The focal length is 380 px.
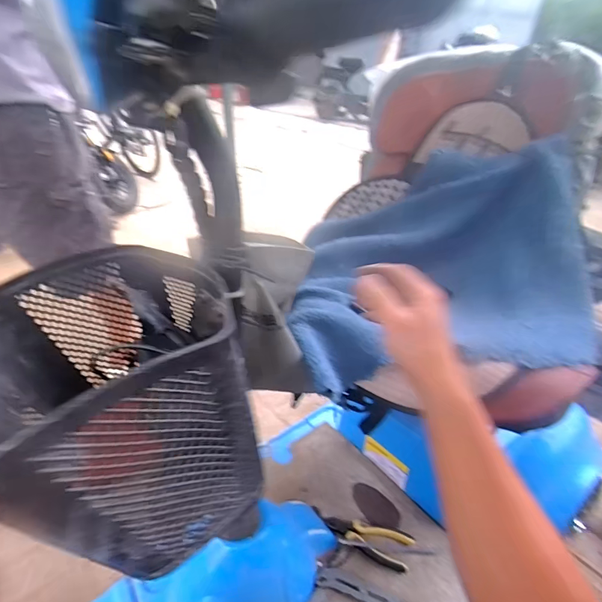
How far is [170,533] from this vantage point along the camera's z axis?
304 millimetres

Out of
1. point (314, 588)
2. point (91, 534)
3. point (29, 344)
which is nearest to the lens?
point (91, 534)

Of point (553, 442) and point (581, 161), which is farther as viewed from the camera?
point (553, 442)

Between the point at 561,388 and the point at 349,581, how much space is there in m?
0.439

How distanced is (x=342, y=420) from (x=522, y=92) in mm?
693

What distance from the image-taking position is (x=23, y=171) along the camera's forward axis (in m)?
0.703

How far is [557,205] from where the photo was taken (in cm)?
61.6

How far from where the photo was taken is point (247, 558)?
519 mm

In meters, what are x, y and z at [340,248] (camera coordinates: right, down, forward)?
(0.067, -0.090, 0.688)

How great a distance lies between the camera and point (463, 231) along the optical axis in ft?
2.083

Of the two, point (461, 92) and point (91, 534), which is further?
point (461, 92)

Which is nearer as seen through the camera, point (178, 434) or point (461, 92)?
point (178, 434)

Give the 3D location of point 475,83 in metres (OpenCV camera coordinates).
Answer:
(0.280, -0.348, 0.661)

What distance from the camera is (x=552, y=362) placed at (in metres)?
0.496

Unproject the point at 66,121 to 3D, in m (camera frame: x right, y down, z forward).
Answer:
(-0.455, -0.343, 0.740)

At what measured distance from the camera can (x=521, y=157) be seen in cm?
61.1

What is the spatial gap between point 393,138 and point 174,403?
0.659 meters

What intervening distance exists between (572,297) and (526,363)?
0.170 meters

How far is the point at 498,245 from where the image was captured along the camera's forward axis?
614 millimetres

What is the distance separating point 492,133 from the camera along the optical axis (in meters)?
0.658

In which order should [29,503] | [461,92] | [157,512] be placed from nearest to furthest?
[29,503] → [157,512] → [461,92]

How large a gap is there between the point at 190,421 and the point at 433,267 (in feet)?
1.615

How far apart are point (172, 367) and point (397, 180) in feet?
2.041
